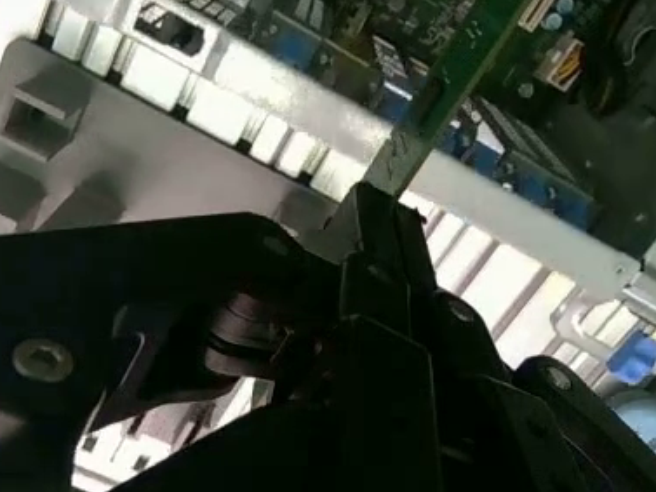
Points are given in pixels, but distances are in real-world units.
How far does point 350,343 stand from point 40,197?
13.72 inches

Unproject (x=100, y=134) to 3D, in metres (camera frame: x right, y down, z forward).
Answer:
(-0.127, -0.062, 0.388)

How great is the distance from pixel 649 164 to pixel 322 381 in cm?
21.2

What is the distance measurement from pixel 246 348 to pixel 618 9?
11.78 inches

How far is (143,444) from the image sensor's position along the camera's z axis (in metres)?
0.498

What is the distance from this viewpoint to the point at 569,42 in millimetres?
333

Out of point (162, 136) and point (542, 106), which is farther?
point (162, 136)

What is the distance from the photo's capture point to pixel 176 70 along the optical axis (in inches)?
14.84

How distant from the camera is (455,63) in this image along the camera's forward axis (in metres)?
0.170

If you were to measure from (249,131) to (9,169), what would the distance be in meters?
0.139

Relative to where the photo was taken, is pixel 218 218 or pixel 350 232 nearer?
pixel 218 218

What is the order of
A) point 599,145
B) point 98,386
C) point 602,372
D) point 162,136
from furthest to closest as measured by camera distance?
point 602,372
point 162,136
point 599,145
point 98,386

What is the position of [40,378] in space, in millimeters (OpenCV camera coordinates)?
(-30, 14, 72)

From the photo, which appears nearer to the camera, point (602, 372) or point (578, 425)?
point (578, 425)

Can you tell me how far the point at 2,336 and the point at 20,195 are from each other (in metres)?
0.343

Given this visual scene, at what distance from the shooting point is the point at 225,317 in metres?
0.109

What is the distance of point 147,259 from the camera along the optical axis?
0.098 m

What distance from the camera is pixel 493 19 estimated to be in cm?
16.6

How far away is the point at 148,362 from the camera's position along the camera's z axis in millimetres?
100

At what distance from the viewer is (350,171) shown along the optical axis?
402 millimetres

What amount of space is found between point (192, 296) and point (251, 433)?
0.026 meters

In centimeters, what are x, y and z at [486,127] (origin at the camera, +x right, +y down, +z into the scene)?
(6.5, -4.9, 28.6)

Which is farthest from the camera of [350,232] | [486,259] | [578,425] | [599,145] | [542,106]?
[486,259]
